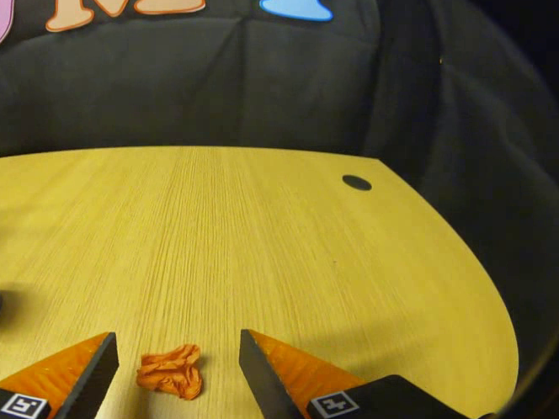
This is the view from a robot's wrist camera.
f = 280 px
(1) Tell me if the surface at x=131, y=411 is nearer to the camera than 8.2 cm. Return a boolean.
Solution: False
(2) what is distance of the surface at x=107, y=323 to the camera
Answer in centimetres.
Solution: 15.9 cm.
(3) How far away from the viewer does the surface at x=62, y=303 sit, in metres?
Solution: 0.159 m.
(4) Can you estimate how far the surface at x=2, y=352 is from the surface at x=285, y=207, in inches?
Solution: 14.0 in.
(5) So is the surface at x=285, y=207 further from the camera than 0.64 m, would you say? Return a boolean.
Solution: False
